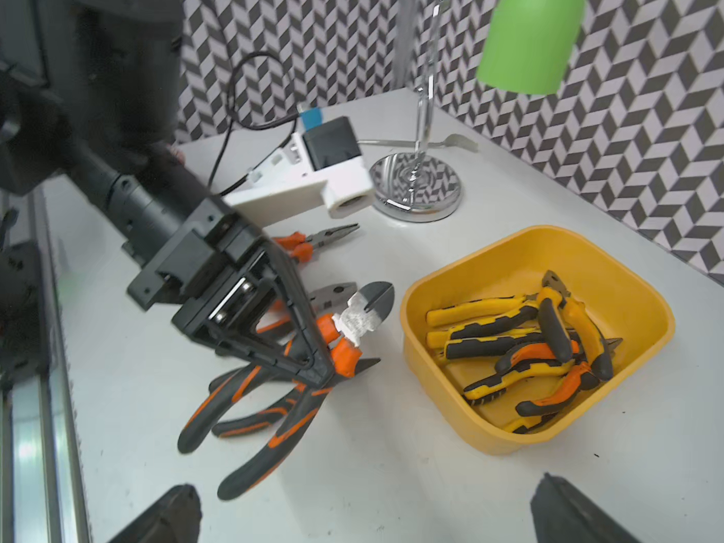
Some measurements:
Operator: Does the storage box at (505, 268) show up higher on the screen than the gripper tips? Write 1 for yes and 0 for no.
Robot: 1
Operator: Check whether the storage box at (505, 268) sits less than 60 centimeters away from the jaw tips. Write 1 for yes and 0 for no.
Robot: 1
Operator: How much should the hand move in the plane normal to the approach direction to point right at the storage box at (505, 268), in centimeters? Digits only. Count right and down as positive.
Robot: 19.8, 7.4
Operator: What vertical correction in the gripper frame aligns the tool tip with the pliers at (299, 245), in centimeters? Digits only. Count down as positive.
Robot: 5.4
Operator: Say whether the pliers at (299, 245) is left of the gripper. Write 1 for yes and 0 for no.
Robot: 1
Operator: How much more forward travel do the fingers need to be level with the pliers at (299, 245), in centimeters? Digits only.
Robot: 34.3
